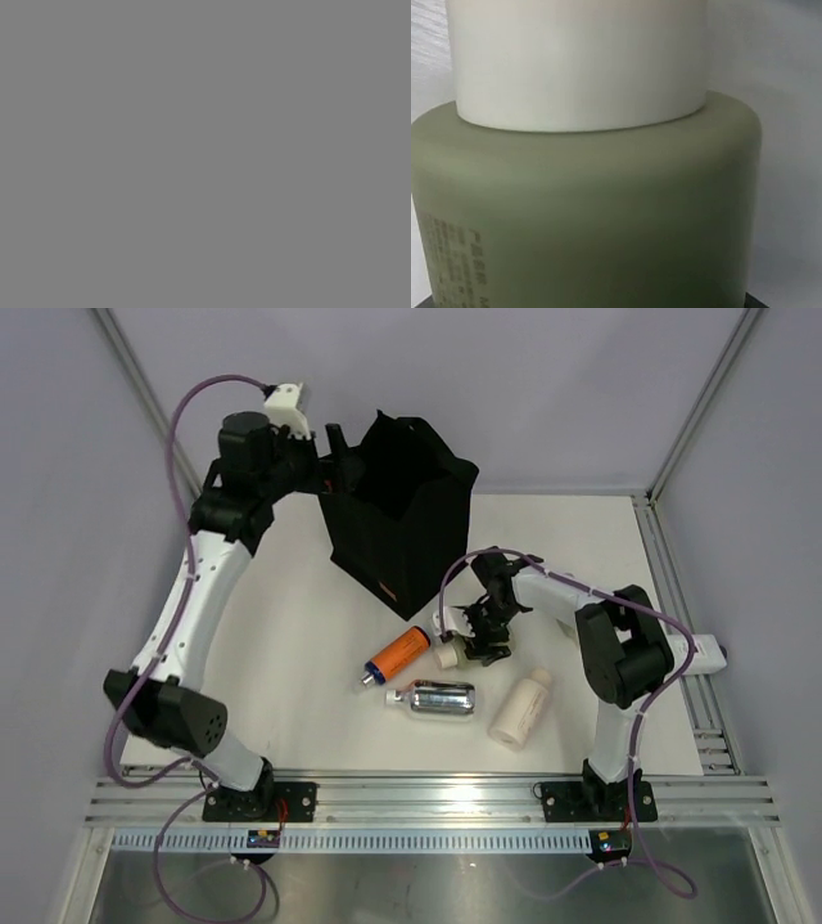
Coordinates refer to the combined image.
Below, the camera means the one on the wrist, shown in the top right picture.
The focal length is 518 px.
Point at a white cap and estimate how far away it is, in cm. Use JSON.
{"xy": [576, 13], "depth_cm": 6.8}
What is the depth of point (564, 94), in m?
0.07
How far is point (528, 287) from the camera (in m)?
0.08
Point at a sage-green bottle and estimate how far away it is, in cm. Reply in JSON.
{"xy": [589, 299], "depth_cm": 7.6}
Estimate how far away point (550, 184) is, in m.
0.07
